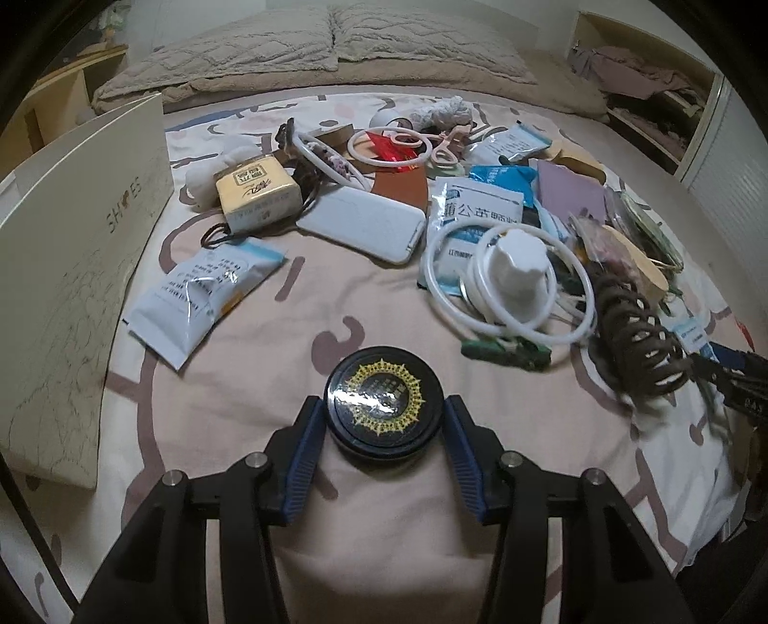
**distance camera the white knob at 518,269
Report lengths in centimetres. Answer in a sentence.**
The white knob at 518,269 appears at a camera distance of 11.6 centimetres.

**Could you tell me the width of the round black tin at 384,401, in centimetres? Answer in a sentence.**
In reality, the round black tin at 384,401 is 4.3 centimetres wide.

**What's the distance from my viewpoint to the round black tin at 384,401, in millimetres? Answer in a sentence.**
The round black tin at 384,401 sits 103 millimetres from the camera.

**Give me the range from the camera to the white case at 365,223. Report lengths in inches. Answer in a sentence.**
Seen from the camera, the white case at 365,223 lies at a depth of 6.5 inches.

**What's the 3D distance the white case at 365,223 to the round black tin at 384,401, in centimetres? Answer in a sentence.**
The round black tin at 384,401 lies at a distance from the white case at 365,223 of about 10.7 centimetres.

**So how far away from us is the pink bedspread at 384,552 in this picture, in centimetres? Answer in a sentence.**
The camera sees the pink bedspread at 384,552 at a depth of 9.1 centimetres.

